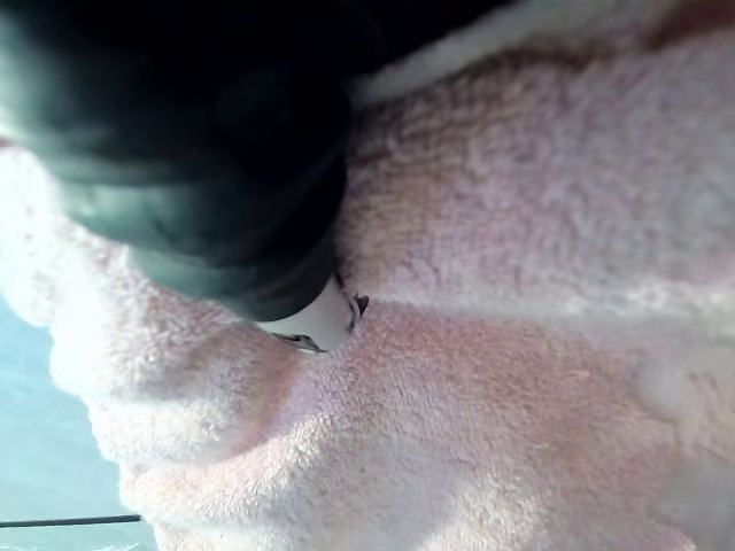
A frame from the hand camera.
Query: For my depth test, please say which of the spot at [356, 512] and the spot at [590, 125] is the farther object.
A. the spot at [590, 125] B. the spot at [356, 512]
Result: B
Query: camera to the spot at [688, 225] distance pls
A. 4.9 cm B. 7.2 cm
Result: B
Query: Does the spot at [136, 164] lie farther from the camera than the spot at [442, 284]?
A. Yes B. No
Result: B
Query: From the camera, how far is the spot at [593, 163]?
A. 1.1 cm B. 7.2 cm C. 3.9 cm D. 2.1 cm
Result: B
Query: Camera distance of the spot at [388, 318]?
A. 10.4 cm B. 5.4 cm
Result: A
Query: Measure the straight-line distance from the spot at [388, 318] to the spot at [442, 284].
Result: 1.9 cm
